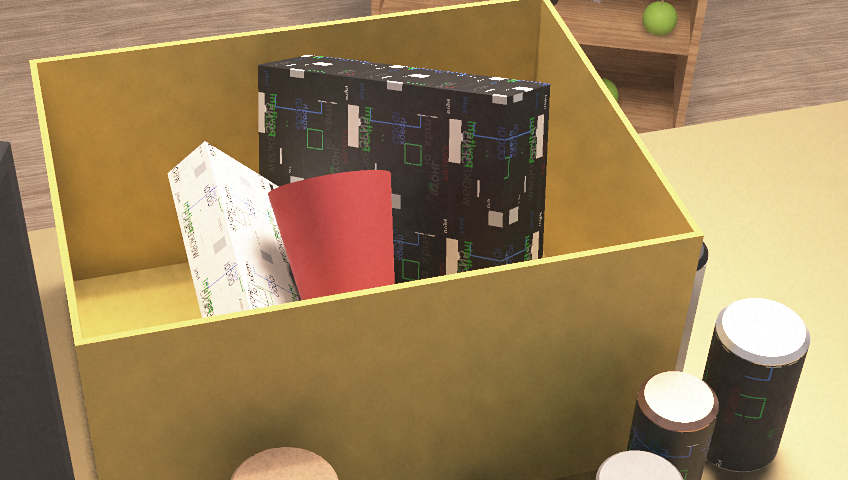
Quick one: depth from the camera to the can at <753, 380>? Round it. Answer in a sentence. The distance from the camera to the can at <753, 380> comes out to 101 centimeters.
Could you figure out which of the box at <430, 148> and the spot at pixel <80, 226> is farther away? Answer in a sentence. Checking the box at <430, 148> against the spot at pixel <80, 226>, the farther from the camera turns out to be the spot at pixel <80, 226>.
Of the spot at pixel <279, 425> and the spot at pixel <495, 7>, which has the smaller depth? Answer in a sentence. Depth-wise, of the spot at pixel <279, 425> and the spot at pixel <495, 7>, the nearer is the spot at pixel <279, 425>.
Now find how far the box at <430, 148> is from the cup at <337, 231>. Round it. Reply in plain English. Straight-line distance, the cup at <337, 231> to the box at <430, 148>: 11 centimeters.
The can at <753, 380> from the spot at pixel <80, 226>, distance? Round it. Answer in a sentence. The distance separating the can at <753, 380> and the spot at pixel <80, 226> is roughly 54 centimeters.
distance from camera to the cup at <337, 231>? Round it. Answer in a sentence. The depth at the cup at <337, 231> is 92 centimeters.
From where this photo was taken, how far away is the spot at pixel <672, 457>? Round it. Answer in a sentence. The spot at pixel <672, 457> has a depth from the camera of 95 centimeters.
